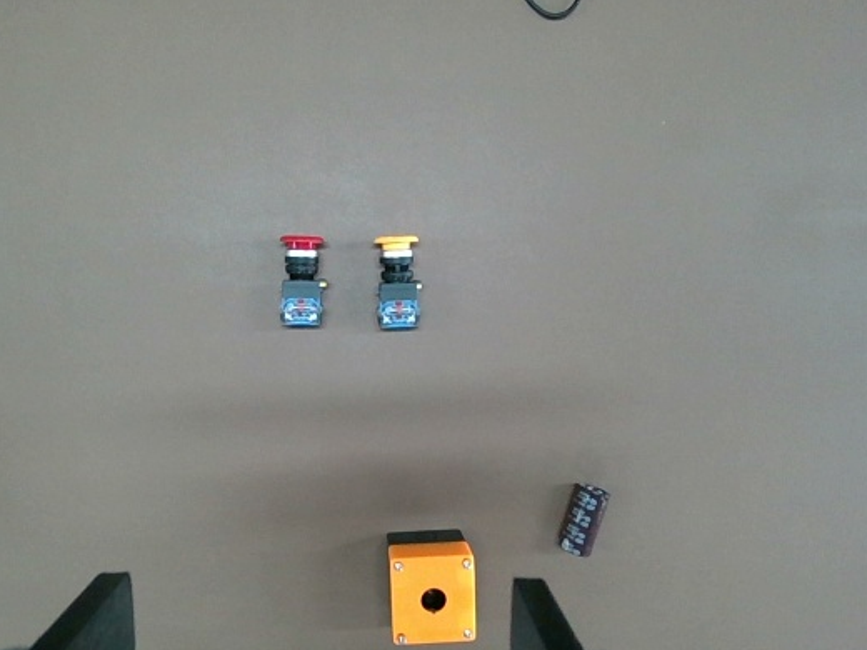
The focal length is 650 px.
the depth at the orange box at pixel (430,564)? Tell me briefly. Estimated at 550 mm.
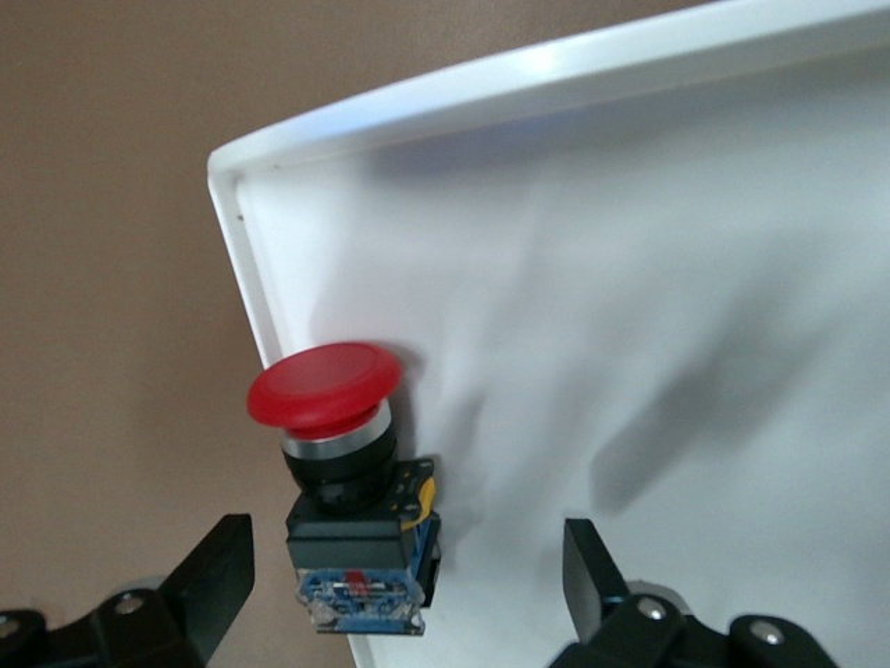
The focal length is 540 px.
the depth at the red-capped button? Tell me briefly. Estimated at 131 mm.
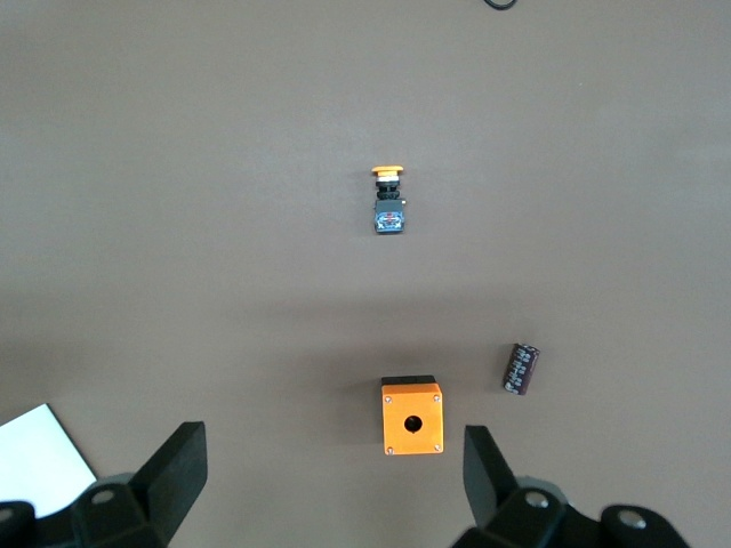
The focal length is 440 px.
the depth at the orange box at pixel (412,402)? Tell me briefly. Estimated at 534 mm.
